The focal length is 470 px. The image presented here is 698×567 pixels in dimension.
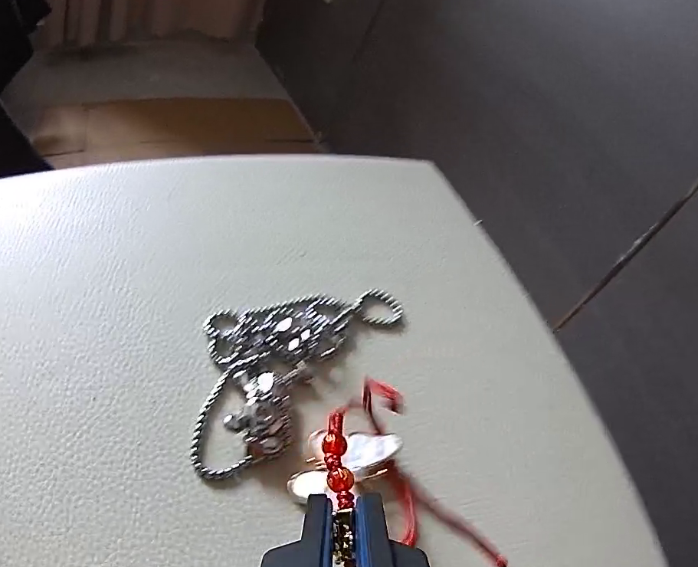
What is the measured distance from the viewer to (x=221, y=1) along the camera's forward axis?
1.271 metres

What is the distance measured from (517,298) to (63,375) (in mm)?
211

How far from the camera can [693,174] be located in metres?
0.419

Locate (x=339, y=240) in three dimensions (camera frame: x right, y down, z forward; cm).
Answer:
(-0.5, -2.1, 22.3)

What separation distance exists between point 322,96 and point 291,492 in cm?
113.3

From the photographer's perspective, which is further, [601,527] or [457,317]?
[457,317]

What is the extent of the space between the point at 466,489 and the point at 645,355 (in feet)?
1.484

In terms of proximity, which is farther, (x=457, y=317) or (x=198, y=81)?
(x=198, y=81)

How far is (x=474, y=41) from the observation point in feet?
2.256

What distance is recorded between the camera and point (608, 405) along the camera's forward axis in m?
0.526

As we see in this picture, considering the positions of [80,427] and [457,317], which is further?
[457,317]

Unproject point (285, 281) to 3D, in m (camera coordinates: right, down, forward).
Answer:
(-0.026, -0.001, 0.195)

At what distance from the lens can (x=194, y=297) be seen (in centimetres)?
17.5

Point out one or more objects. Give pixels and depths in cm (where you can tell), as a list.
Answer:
- cream table [69, 351]: 14.2 cm
- silver ball chain necklace [276, 358]
- red cord bracelet [337, 462]

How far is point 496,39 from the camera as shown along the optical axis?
2.134ft

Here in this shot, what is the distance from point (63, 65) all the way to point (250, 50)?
60.8 cm

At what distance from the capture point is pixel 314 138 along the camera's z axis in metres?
1.160

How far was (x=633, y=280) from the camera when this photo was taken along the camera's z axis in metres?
0.498
